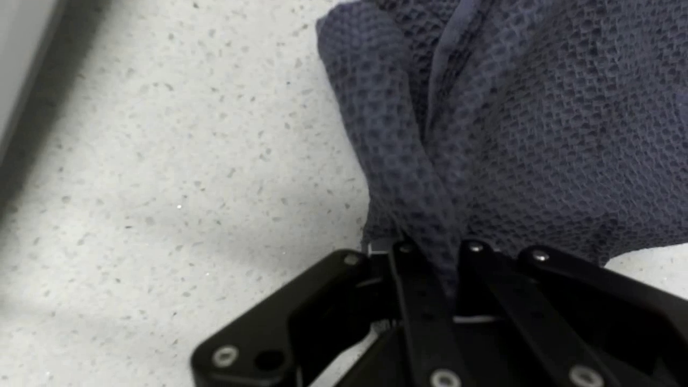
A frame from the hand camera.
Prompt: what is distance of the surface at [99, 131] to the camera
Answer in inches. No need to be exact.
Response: 6 in from the camera.

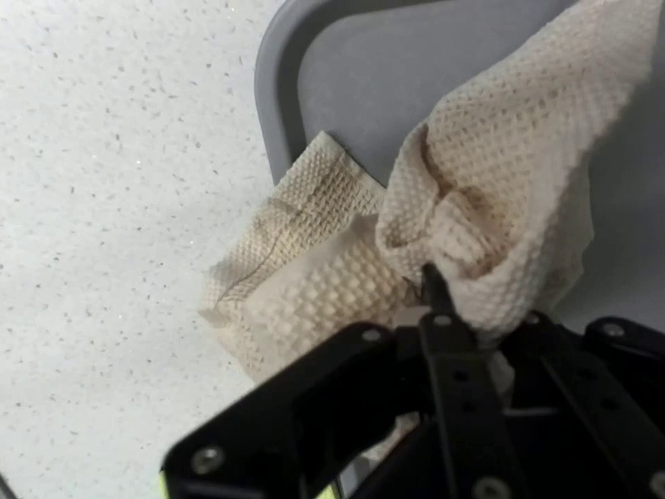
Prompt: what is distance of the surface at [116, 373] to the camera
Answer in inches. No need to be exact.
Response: 13 in from the camera.

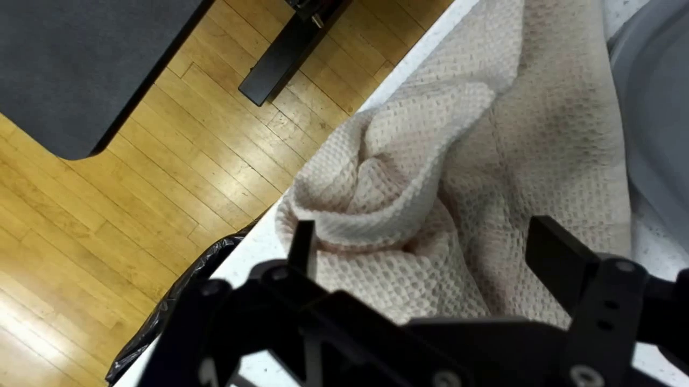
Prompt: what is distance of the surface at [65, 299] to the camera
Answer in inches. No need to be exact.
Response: 49 in from the camera.

